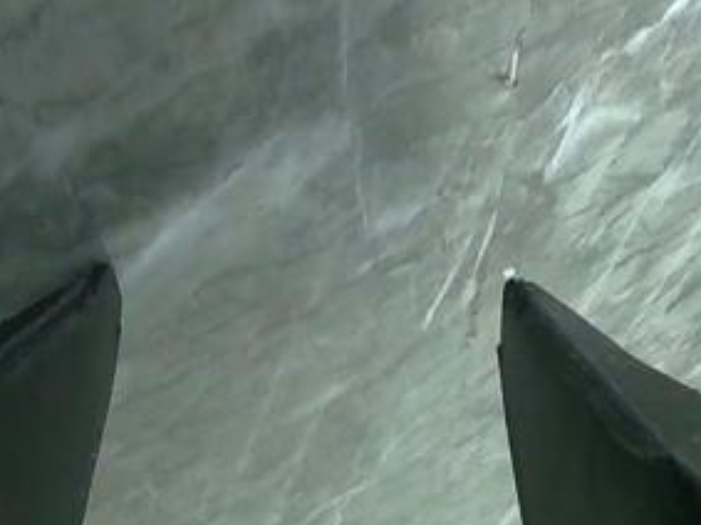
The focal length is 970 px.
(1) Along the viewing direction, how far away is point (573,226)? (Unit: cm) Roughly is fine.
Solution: ~22 centimetres
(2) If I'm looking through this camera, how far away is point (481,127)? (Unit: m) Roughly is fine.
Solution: ~0.18 metres
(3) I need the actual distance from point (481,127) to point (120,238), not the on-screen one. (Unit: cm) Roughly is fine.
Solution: ~7 centimetres
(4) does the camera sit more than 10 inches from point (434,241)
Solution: no
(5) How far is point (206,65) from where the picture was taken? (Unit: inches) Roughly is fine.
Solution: ~5 inches
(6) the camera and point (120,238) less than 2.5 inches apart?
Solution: no
